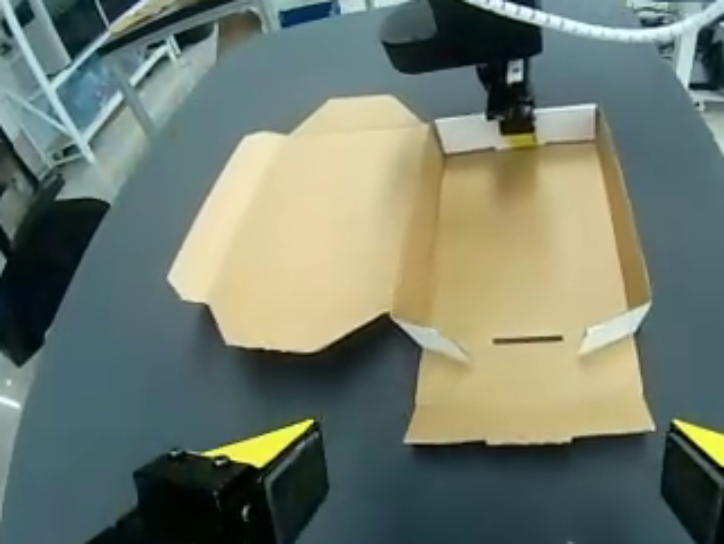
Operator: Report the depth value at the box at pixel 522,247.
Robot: Approximately 334mm.
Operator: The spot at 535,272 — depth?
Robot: Approximately 317mm.
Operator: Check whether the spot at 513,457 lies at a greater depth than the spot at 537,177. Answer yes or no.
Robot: No.
